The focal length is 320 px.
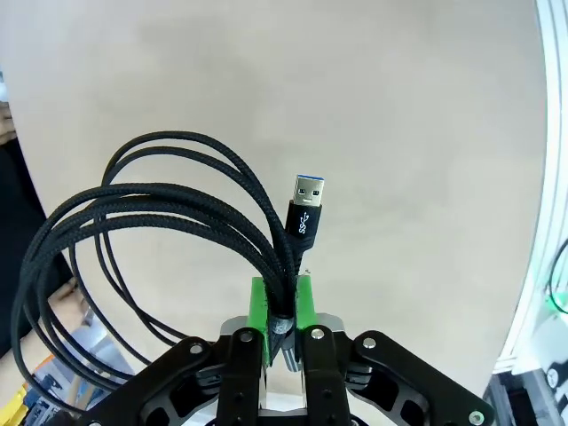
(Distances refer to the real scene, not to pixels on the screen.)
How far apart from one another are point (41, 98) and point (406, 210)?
423mm

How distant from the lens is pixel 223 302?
0.369 metres

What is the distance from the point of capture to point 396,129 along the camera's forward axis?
0.250 metres

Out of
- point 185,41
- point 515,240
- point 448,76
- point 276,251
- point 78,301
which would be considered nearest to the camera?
point 276,251

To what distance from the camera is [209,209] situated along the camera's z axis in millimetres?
121

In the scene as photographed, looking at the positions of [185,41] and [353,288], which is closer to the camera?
[185,41]

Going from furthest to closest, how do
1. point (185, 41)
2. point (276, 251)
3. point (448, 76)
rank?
point (185, 41) → point (448, 76) → point (276, 251)

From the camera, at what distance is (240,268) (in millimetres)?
341

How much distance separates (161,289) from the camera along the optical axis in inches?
14.94

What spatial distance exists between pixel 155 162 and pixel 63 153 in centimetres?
13.6

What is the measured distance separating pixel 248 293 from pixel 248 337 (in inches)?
10.10

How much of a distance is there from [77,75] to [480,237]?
0.447 meters

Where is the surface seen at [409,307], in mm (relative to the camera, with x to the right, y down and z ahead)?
(139, 98, 329)

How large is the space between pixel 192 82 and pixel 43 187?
264 millimetres

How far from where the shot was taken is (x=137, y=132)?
11.37 inches

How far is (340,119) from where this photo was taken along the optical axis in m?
0.255

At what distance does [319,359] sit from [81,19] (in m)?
0.364

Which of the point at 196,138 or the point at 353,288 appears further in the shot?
the point at 353,288

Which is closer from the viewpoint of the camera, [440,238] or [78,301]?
[440,238]

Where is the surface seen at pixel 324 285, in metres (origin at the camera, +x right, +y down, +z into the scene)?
(0.043, 0.070, 0.333)

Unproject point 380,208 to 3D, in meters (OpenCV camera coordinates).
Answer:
(0.088, -0.010, 0.284)

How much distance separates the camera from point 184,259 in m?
0.350

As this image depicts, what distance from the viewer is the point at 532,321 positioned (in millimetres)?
478
